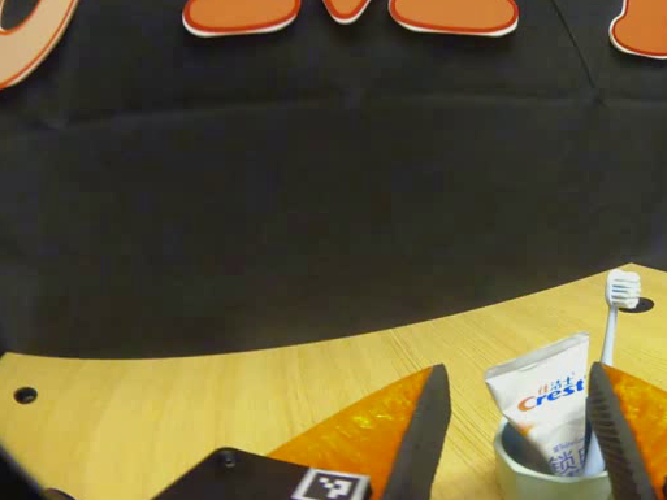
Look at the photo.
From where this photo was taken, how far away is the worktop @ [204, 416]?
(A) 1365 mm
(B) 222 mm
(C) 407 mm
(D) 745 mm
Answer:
(C)
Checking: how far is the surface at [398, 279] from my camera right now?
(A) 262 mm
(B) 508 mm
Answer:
(B)
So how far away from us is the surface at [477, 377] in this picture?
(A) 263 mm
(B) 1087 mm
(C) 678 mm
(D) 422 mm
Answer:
(D)
